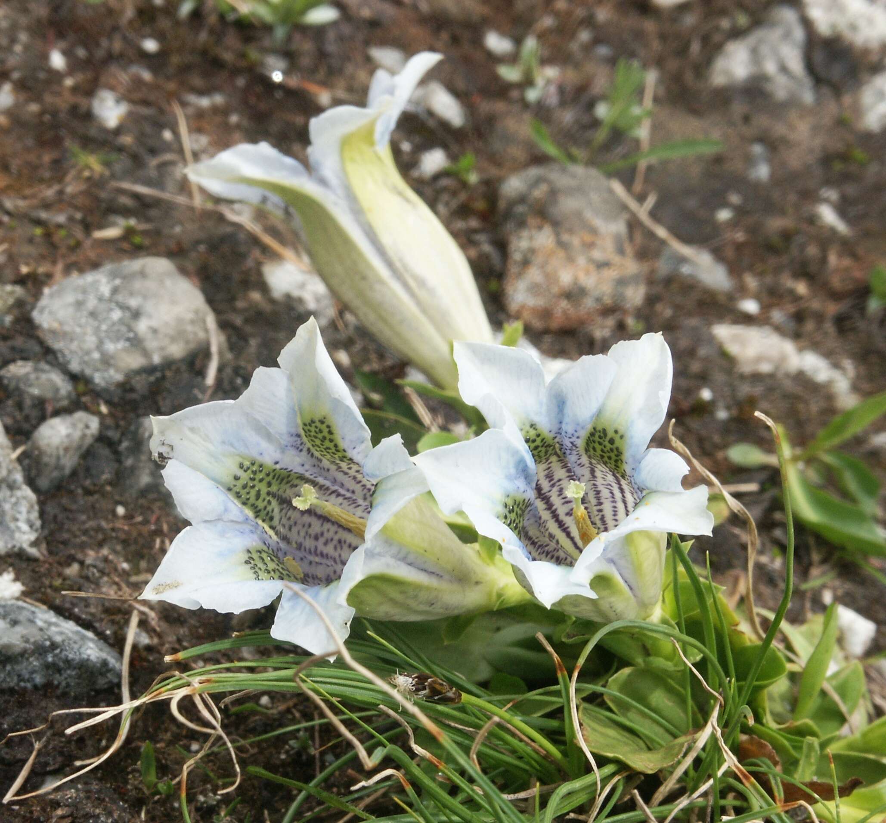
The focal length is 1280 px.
If you measured the green basal leaf at 664,153 with a tape, what would you get along its longest side? (Unit: cm) About 2.1cm
Could you tell me the width of the narrow green leaf at 312,791? (Unit: cm) About 0.1cm
Give the 3D distance separating the stemless gentian at 309,511 and the green basal leaf at 664,153. (Unit: cm) About 10.9cm
Give me the direct distance from the gray rock at 123,323 to the narrow green leaf at 312,791. (Unit: cm) About 7.3cm
Width across the green basal leaf at 664,153, please. (Unit: cm) About 0.3cm
Set the gripper width for the gray rock at 123,323: how wide is it? (Unit: cm) About 2.4cm
Hey, which is nearer the camera, the green basal leaf at 664,153 or the stemless gentian at 309,511? The stemless gentian
